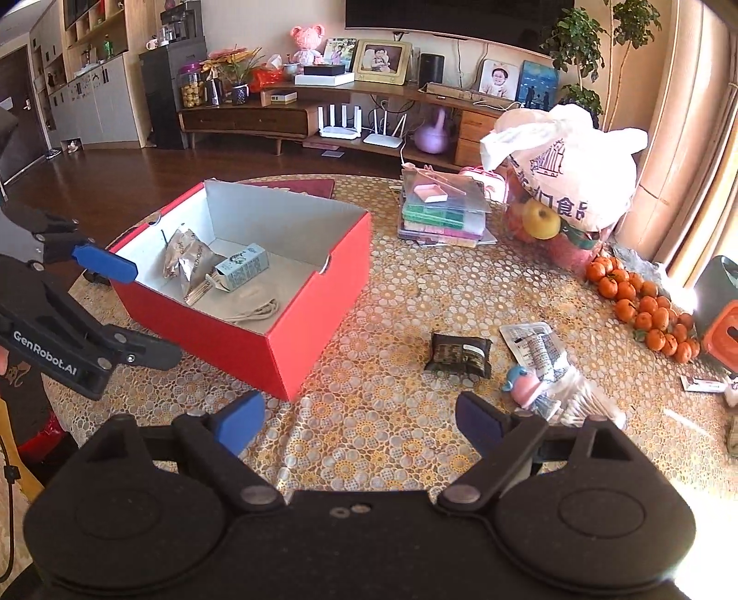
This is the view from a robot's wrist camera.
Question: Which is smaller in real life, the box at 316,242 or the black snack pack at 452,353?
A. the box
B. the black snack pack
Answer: B. the black snack pack

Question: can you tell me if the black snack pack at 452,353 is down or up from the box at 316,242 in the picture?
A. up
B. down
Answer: B. down

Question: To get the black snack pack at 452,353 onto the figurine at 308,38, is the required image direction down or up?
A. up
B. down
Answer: A. up

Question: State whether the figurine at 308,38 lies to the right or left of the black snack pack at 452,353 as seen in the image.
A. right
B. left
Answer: B. left

